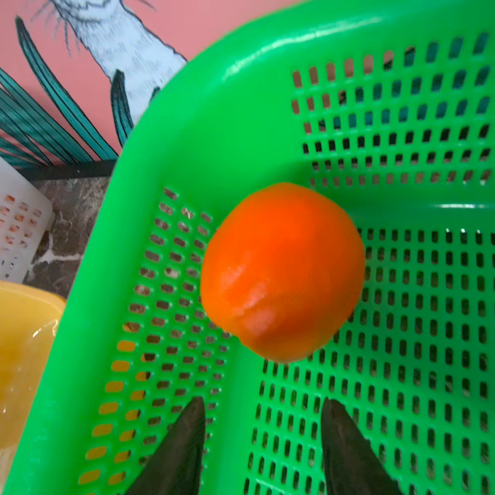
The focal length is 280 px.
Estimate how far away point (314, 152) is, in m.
0.151
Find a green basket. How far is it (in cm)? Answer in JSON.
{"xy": [471, 117], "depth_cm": 11.6}
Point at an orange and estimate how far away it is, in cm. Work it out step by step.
Position in the image: (284, 260)
Endpoints: (236, 336), (333, 203)
Size in the image = √((333 - 236)² + (336 - 203)²) = 165 px
Real size ≈ 6.6 cm
Depth = focal length · real size / size in the image = 280 · 6.6 / 165 = 11.2 cm
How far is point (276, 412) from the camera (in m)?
0.156
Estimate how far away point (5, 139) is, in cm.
33.6
